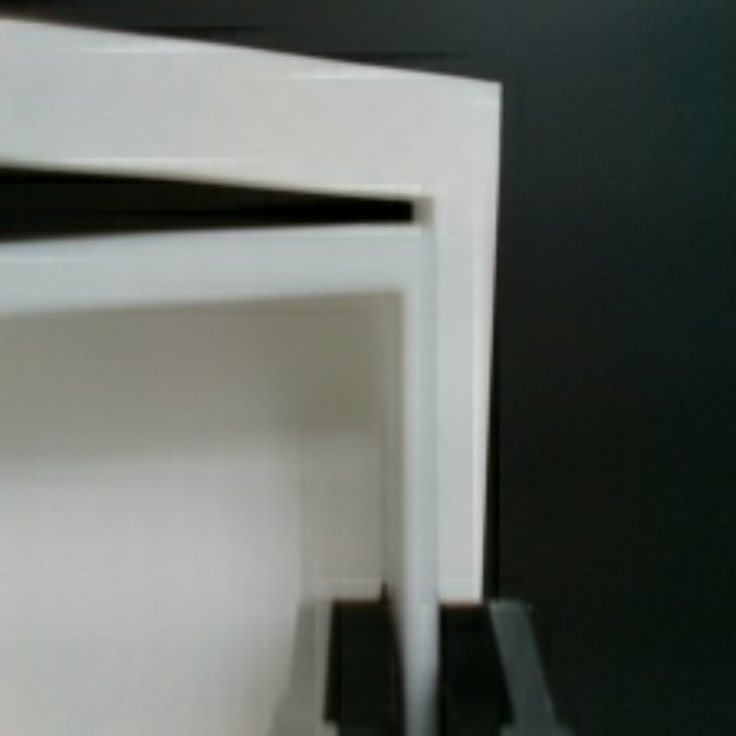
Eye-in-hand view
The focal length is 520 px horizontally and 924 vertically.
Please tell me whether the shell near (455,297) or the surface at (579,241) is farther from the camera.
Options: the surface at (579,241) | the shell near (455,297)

the surface at (579,241)

